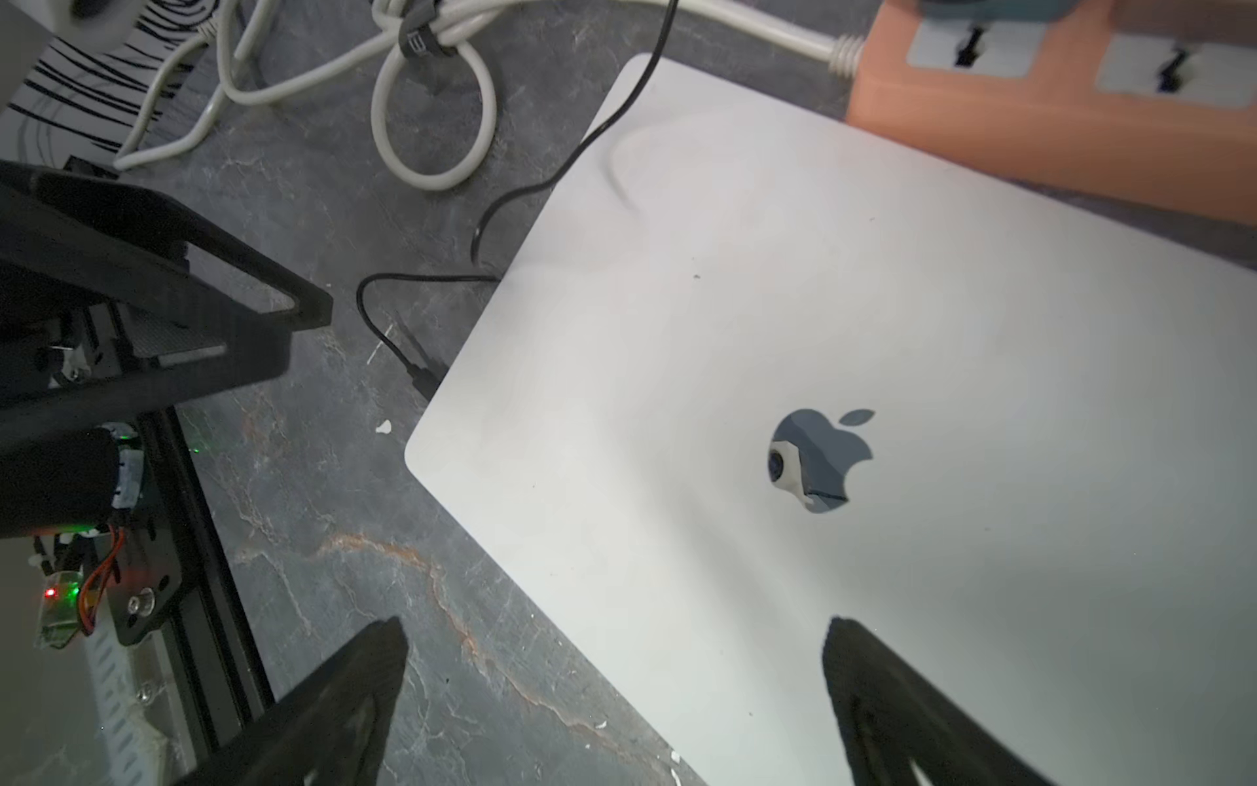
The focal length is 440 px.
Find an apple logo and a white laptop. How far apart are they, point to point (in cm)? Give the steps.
Apple logo: pixel (822, 455), depth ≈ 15.1 cm
White laptop: pixel (749, 272), depth ≈ 16.8 cm
Offset across the image ≈ 6.6 cm
Depth offset = 16.8 - 15.1 = 1.7 cm
Total distance = sqrt(offset across the image^2 + depth offset^2) = sqrt(6.6^2 + 1.7^2) = 6.8 cm
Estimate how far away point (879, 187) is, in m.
0.157
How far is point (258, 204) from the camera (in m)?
0.304
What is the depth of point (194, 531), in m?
0.276
